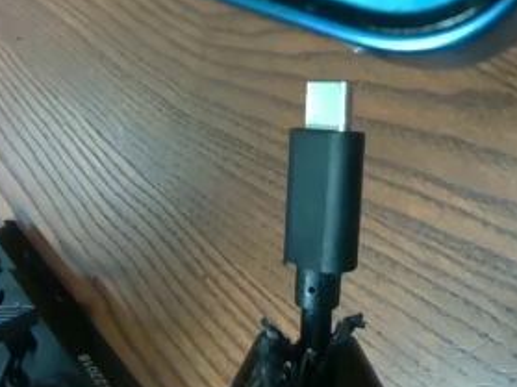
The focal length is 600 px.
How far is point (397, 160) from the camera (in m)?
0.235
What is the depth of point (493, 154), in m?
0.213
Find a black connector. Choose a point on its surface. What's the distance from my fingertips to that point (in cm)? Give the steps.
Where the fingertips would meet: at (321, 364), depth ≈ 9.5 cm
Black connector: at (325, 165), depth ≈ 9.0 cm
Forward = object depth - fingertip depth = 9.0 - 9.5 = -0.5 cm
Right of the fingertips ≈ 0.1 cm
Down from the fingertips ≈ -3.2 cm
Straight-line distance = √(forward² + right² + down²) = √((-0.5)² + 0.1² + (-3.2)²) = 3.2 cm
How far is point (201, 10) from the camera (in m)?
0.308
